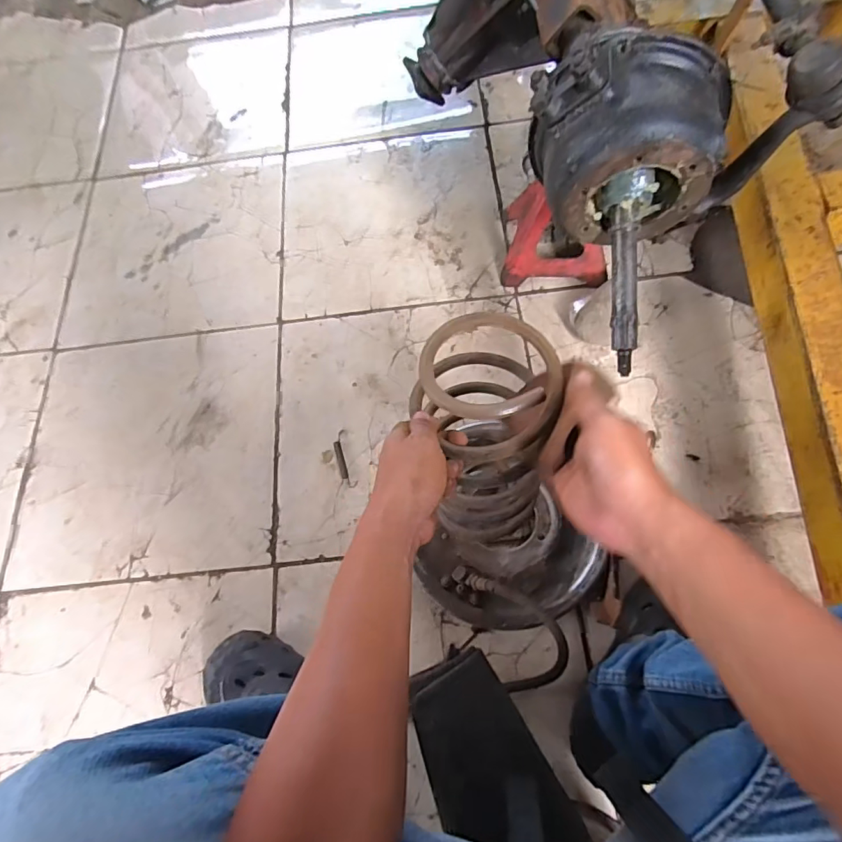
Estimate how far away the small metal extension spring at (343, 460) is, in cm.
77.5
